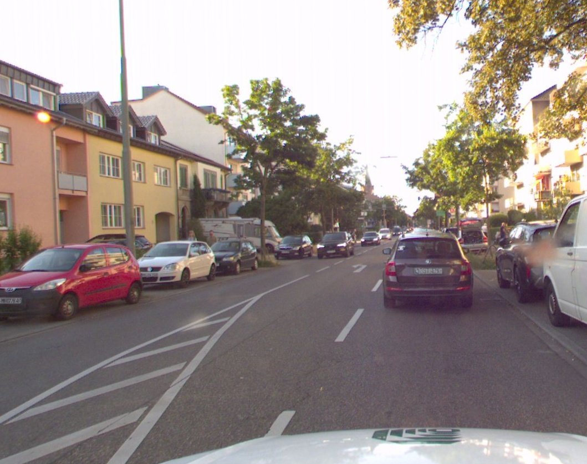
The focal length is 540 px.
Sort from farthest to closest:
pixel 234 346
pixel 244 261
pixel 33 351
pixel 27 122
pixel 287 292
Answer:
pixel 27 122, pixel 244 261, pixel 287 292, pixel 33 351, pixel 234 346

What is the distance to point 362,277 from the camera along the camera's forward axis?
1702 centimetres

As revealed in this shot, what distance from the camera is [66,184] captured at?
31.9 metres

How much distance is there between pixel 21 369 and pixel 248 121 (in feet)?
68.8

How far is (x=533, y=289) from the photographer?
10095 millimetres

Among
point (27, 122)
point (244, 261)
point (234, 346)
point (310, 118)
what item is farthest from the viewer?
point (27, 122)

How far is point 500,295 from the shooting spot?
37.6 feet

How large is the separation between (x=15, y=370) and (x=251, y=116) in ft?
70.7

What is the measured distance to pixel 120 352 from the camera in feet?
26.2

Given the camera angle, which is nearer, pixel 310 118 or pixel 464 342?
pixel 464 342

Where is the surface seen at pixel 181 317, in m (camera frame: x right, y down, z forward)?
(-2.03, 1.66, 11.34)

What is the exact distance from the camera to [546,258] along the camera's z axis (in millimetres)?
7699

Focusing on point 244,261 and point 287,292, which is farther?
point 244,261

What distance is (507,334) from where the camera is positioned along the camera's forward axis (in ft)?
23.9

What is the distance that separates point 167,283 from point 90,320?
5.47 m

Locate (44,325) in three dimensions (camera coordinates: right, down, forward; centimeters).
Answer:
(-459, 178, 1173)

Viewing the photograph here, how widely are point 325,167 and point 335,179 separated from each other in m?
1.96

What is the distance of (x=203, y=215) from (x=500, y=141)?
1245 inches

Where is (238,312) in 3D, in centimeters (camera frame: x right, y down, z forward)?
(-95, 157, 1110)

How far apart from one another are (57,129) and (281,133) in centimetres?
1232

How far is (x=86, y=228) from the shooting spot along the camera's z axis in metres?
33.5

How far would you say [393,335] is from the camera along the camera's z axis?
7.61 m

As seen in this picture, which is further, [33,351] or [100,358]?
[33,351]
